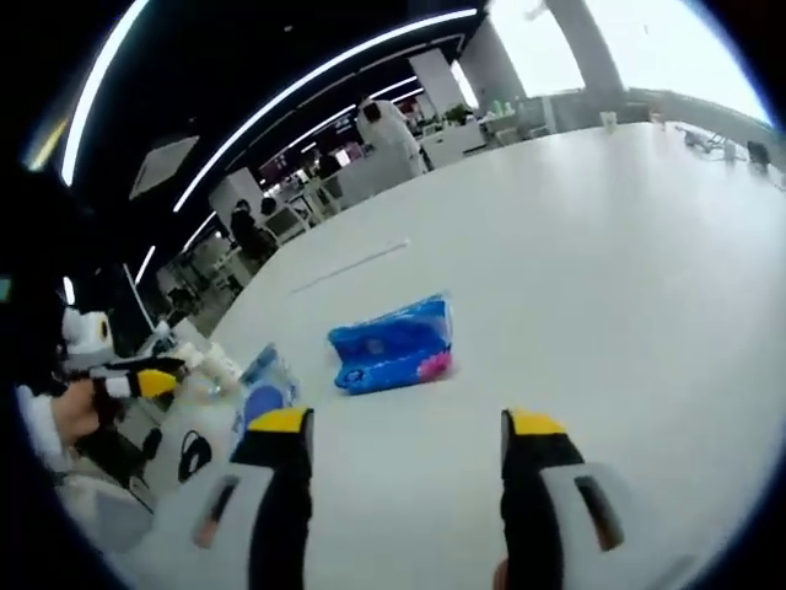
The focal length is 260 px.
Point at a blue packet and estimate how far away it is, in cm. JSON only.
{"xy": [399, 349], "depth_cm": 26.3}
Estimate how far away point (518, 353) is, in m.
0.206
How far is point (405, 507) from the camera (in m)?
0.143
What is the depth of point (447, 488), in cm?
14.4
